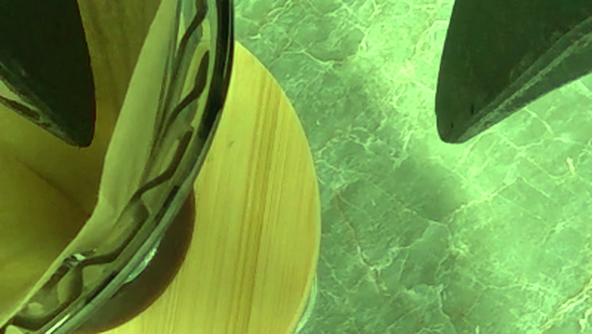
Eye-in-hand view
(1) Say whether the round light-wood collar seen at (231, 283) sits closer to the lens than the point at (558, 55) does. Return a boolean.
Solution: false
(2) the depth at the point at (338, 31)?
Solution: approx. 26.9 centimeters
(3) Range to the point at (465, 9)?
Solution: approx. 13.1 centimeters
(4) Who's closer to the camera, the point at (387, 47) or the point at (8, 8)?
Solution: the point at (8, 8)
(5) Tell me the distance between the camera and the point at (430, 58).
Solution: approx. 26.2 centimeters
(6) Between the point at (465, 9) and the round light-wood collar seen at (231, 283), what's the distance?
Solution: approx. 7.9 centimeters
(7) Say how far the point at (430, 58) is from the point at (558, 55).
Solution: approx. 16.9 centimeters
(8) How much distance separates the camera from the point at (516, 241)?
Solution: approx. 23.9 centimeters
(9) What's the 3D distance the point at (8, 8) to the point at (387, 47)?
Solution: approx. 18.8 centimeters
